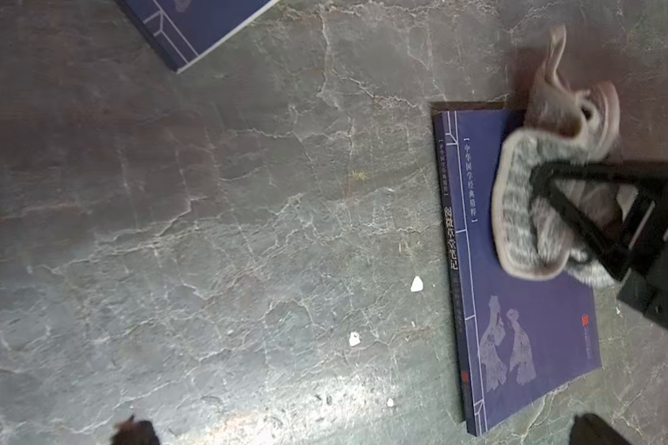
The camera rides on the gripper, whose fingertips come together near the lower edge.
axial distance tip to the bunched grey-pink cloth located at x=523, y=212: 181 millimeters
required lateral move for the bunched grey-pink cloth located at x=523, y=212: right
